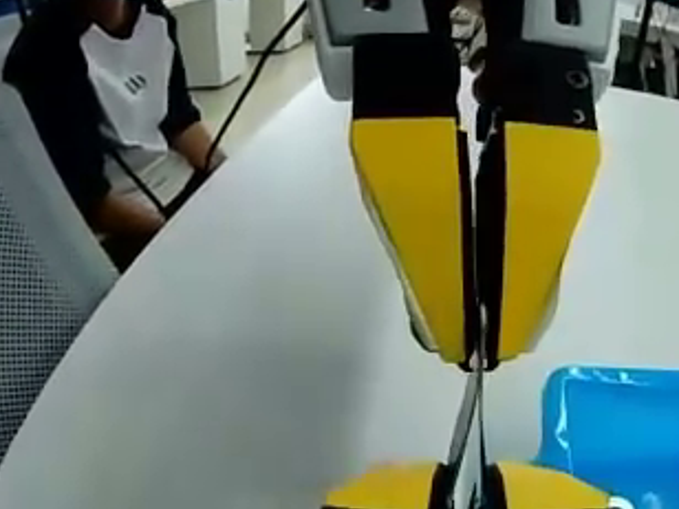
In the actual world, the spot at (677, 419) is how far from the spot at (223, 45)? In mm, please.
roughly 3547 millimetres
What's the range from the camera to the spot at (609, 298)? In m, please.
roughly 0.24 metres
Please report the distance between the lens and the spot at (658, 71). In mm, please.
roughly 1725 millimetres
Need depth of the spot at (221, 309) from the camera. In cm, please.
roughly 26 centimetres
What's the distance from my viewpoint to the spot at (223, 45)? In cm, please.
roughly 314 centimetres
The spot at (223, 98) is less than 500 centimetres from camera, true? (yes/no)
yes
